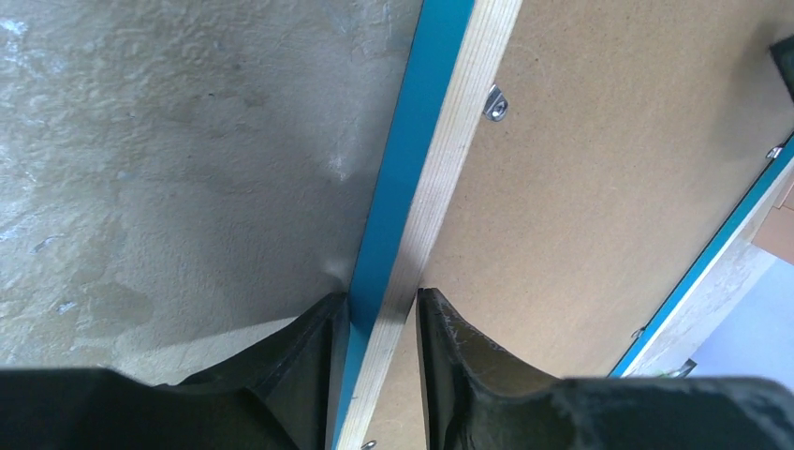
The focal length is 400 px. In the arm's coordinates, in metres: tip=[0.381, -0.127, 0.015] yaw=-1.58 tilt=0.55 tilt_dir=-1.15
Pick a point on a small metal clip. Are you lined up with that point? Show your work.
Small metal clip: pixel (494, 112)
Where the gripper would land: (382, 296)
Gap right in the picture ≈ 0.045 m
Gap up in the picture ≈ 0.060 m
Picture right, in the arm's axes = (cos(yaw), sin(yaw)) = (cos(-1.58), sin(-1.58)) = (-0.009, -1.000)
Picture up, in the arm's axes = (-sin(yaw), cos(yaw)) = (1.000, -0.009)
Move = gap right × picture right + gap up × picture up = 0.045 × (-0.009, -1.000) + 0.060 × (1.000, -0.009) = (0.060, -0.046) m
Goal = tip + move = (0.381, -0.127) + (0.060, -0.046) = (0.441, -0.173) m
Length of the move = √(0.060² + (-0.046)²) = 0.076 m
Lined up (within 0.02 m)? 0.076 ≥ 0.02, so no
